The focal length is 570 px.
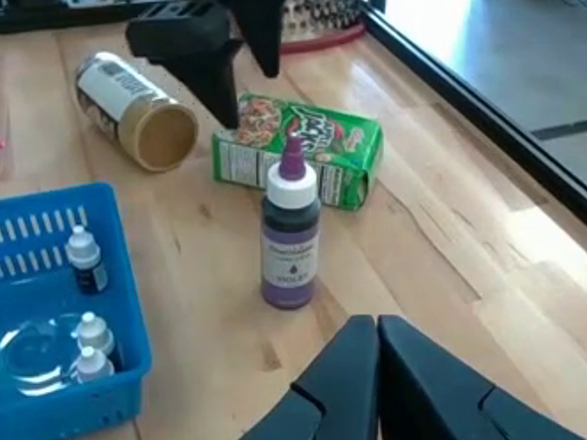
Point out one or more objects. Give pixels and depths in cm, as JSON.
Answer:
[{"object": "small purple bottle", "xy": [289, 250], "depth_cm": 33.6}]

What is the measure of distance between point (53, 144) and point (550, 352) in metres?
0.423

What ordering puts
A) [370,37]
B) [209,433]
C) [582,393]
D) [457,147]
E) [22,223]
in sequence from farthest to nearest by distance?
[370,37] > [457,147] > [22,223] > [582,393] > [209,433]

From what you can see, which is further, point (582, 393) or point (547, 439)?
point (582, 393)

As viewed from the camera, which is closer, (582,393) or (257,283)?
(582,393)

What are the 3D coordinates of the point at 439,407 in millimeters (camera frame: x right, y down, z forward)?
(18, 23, 67)

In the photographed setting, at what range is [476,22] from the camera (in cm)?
297.2

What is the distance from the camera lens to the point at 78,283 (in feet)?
1.208

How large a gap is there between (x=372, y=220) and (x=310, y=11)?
330 mm

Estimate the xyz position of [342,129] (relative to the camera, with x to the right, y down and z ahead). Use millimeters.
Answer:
(40, -72, 463)

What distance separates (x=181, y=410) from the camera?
314 millimetres

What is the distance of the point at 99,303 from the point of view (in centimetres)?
36.8

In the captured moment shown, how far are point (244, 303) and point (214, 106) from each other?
137 millimetres

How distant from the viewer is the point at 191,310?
36.8cm

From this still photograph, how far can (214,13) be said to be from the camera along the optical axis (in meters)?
0.336

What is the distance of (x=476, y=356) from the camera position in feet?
1.132

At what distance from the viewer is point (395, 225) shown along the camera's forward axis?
437 millimetres

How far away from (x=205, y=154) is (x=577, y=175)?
31.2 cm
